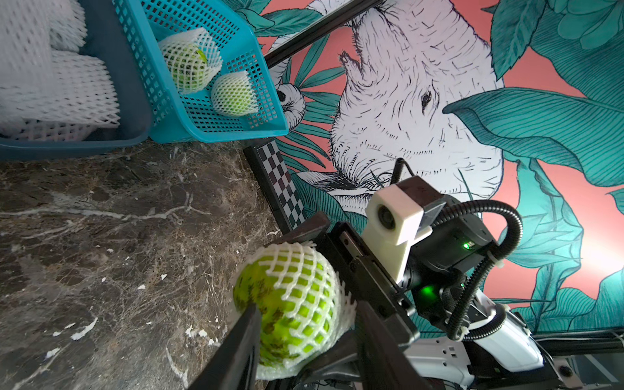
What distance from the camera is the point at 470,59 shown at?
0.58 meters

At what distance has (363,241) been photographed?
0.741 feet

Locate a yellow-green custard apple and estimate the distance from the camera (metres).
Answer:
[287, 297], 0.139 metres

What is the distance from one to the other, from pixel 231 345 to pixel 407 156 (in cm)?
68.9

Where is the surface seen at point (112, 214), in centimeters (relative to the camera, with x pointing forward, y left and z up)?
(25.9, 22.9, -2.8)

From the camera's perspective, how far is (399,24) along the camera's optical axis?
635mm

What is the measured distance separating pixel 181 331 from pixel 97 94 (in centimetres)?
29.1

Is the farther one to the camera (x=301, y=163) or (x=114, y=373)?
(x=301, y=163)

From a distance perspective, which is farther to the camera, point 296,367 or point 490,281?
point 490,281

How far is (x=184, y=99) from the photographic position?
1.354ft

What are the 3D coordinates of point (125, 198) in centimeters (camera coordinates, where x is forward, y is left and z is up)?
(27.6, 22.8, -1.1)

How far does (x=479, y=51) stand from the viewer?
22.68 inches

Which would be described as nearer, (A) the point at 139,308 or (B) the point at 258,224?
(A) the point at 139,308

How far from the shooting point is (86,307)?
0.22 m

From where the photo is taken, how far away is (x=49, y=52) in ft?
0.65

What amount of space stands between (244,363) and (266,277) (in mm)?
75

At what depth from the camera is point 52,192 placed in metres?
0.22

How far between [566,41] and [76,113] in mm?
938
